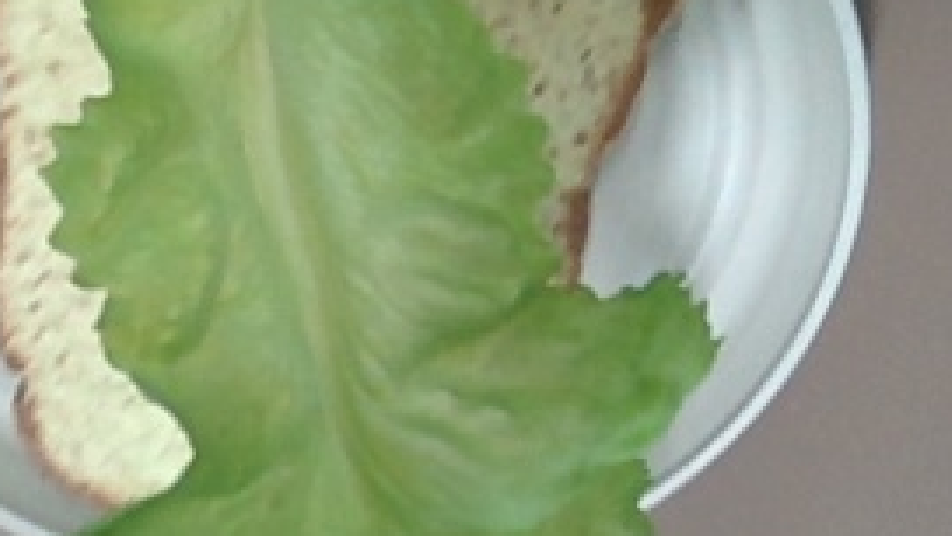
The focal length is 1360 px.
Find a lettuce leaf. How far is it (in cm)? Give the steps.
Position in the image: (407, 534)
Opposite edges: (105, 344), (658, 431)
Size in the image = sqrt((658 - 105)^2 + (431 - 344)^2) = 560 px
True size ≈ 6.1 cm
Distance from the camera = focal length * true size / size in the image = 1360 * 6.1 / 560 = 14.8 cm
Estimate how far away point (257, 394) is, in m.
0.147
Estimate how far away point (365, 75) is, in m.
0.143
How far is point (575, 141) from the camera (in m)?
0.235
